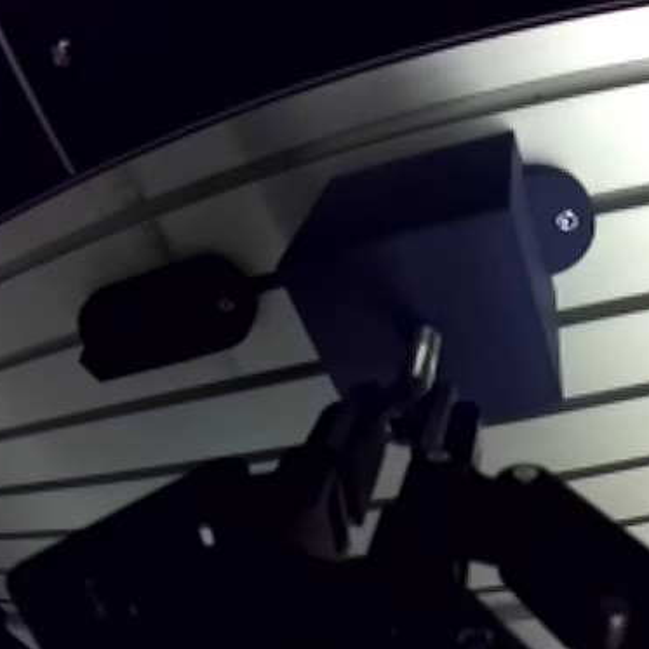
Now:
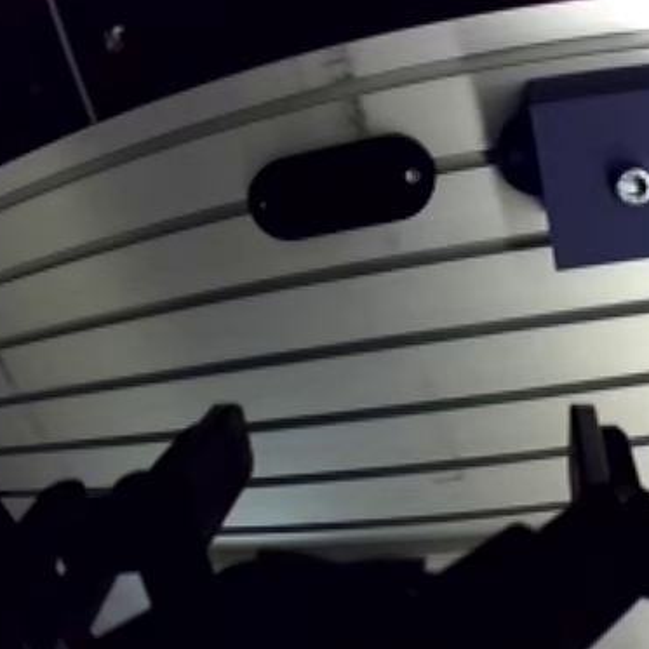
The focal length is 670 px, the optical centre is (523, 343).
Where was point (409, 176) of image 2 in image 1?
[222, 304]
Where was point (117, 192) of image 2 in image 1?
out of view
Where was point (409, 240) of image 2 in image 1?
[247, 363]
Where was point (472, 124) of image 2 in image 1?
[277, 237]
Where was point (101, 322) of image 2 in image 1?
[0, 435]
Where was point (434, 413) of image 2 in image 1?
hidden
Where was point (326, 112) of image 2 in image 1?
[130, 237]
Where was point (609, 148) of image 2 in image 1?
[392, 305]
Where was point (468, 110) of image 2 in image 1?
[270, 222]
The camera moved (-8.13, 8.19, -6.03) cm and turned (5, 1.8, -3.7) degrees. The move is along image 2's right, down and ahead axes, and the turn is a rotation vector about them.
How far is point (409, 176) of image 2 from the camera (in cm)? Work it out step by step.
In image 1: (222, 304)
Lens distortion: too large to triangulate
Depth ≈ 32.5 cm
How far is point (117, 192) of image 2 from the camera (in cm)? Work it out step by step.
In image 1: out of view, so can't triangulate
Depth ≈ 33.6 cm
